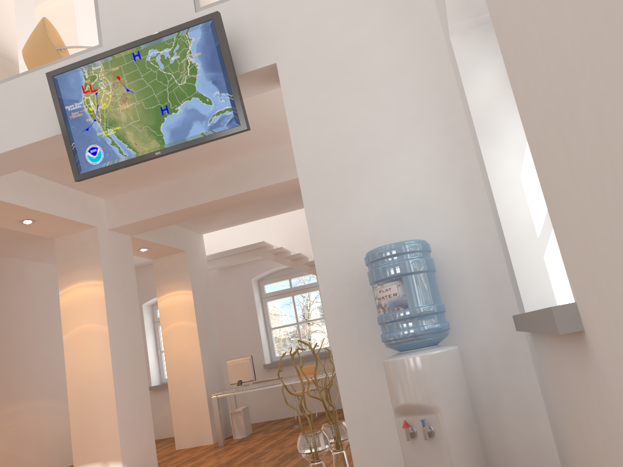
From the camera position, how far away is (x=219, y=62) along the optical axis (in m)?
3.66

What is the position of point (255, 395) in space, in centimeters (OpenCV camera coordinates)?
(-104, 300, 1000)

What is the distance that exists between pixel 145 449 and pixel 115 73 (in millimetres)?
4597

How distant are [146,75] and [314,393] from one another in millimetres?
7242

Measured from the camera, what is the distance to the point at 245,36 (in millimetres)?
3854

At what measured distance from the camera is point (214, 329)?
901 cm

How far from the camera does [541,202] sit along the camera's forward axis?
284 cm

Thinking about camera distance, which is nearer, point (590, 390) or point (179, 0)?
point (590, 390)

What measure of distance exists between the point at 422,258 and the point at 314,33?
1.82 m

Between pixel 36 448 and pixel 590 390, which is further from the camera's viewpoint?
pixel 36 448

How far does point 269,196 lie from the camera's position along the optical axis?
672 cm

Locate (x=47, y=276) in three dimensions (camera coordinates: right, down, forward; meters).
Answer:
(-4.56, 0.75, 9.31)

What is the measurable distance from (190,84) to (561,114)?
298 centimetres

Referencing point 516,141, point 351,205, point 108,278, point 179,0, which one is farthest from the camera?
point 108,278

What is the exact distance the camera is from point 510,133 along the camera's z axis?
294 centimetres

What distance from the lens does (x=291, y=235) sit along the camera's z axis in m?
10.3

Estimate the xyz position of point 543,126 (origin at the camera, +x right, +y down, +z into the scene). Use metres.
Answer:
(0.60, -0.28, 1.39)

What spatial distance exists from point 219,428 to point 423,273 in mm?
5762

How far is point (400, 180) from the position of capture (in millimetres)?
3377

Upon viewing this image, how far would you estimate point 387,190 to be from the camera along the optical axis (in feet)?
11.1

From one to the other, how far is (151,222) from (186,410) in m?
3.19

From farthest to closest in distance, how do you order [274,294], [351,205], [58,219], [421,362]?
[274,294], [58,219], [351,205], [421,362]

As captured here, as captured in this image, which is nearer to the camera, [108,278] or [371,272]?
[371,272]
